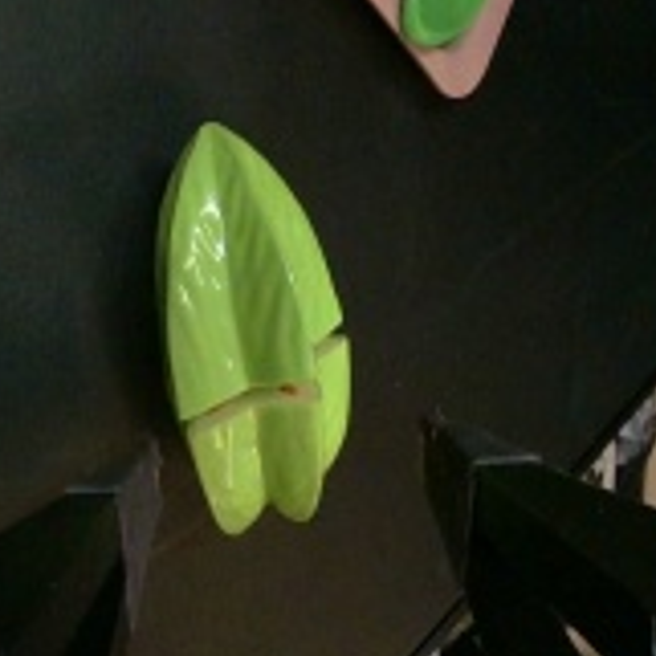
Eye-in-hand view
Query: Give me the depth of the spot at pixel column 515, row 270. (in cm) Number only.
Result: 29.3
Query: Give me the depth of the spot at pixel column 621, row 409. (in cm) Number only.
Result: 39.2
Query: Give me the depth of the spot at pixel column 14, row 323. (in cm) Number only.
Result: 14.5
Query: Give me the depth of the spot at pixel column 600, row 266. (in cm) Number only.
Result: 34.8
Query: Give me the depth of the spot at pixel column 222, row 543. (in cm) Number only.
Result: 19.9
Query: Give me the depth of the spot at pixel column 629, row 543. (in cm) Number only.
Result: 8.8
Query: Compute the depth of the spot at pixel column 568, row 120 in camera coordinates. (in cm) Number only.
Result: 30.5
Query: How much is the distance from the spot at pixel column 515, row 270 to the spot at pixel column 600, row 266? (in cm) Number only.
Result: 8.0
